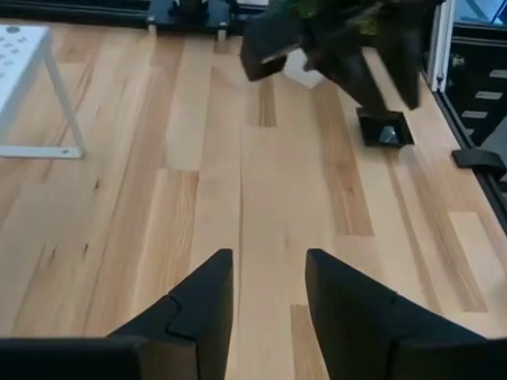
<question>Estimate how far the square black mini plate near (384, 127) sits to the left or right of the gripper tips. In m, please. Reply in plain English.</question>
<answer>From here, 0.169m right.</answer>
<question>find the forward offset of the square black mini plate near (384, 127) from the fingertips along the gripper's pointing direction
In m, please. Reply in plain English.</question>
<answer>0.356m from the fingertips.</answer>
